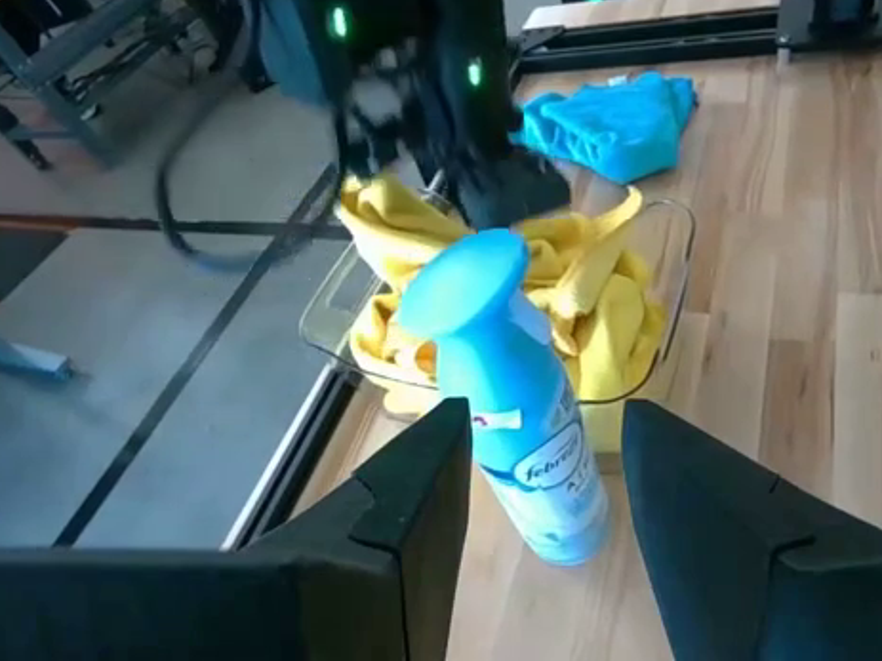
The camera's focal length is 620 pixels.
On which side, left or right, of the fingers is the yellow towel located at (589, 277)? Format: JSON
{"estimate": "right"}
On which side, left or right, of the fingers is the blue spray bottle? Format: JSON
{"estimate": "left"}
How far is the yellow towel in front of your fingers, counting only the gripper's forward direction in cm? Format: JSON
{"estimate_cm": 26.2}
how far ahead along the gripper direction is the blue spray bottle
[cm] Format: JSON
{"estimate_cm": 11.5}
